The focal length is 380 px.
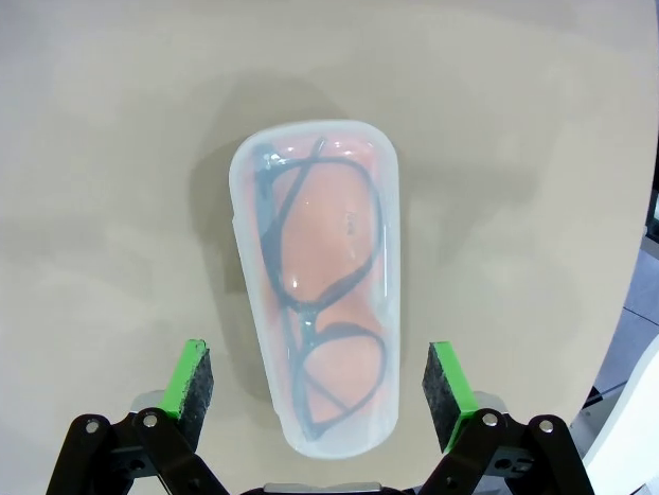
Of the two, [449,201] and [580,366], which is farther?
[580,366]

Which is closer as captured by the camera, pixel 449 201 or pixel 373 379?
pixel 449 201

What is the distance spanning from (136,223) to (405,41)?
136 millimetres

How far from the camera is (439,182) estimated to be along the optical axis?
0.166 meters

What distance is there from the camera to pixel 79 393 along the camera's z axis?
0.581 feet

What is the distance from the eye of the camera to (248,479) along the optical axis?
8.90 inches

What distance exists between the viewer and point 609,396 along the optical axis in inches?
21.34

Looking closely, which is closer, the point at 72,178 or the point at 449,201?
the point at 72,178

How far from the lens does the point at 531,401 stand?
0.807ft

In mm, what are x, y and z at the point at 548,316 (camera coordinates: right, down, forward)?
(138, 43, 212)

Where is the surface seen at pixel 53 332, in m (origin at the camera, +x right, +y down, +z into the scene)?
(-0.145, 0.044, 0.160)

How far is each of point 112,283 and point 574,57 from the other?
0.253 metres

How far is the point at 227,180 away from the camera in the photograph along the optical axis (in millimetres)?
150

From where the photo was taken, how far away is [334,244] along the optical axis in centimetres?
16.9

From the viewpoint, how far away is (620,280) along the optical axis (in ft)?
0.705

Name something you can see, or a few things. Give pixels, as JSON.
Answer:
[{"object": "glasses case", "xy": [315, 286]}]

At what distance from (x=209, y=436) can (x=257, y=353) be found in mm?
73

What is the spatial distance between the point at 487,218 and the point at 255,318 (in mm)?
122
